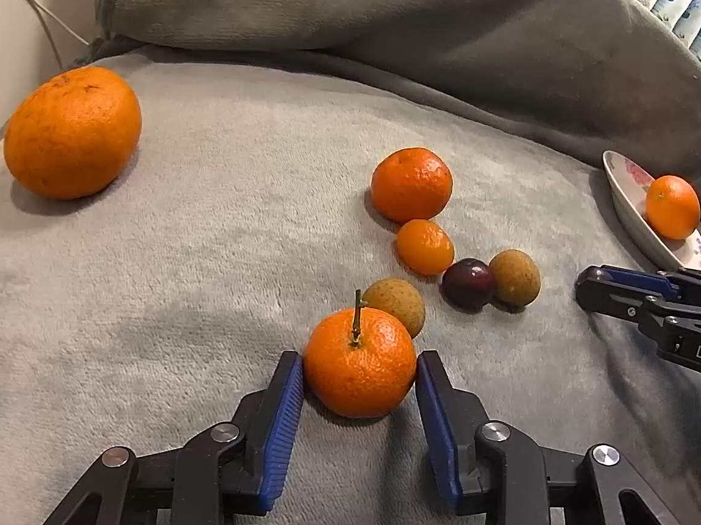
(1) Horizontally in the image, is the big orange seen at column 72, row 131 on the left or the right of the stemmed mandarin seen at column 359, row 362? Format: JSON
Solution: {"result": "left"}
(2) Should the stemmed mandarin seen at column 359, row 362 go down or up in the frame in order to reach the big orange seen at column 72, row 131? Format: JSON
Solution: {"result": "up"}
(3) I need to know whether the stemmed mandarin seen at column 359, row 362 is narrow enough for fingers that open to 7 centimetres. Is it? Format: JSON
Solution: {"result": true}
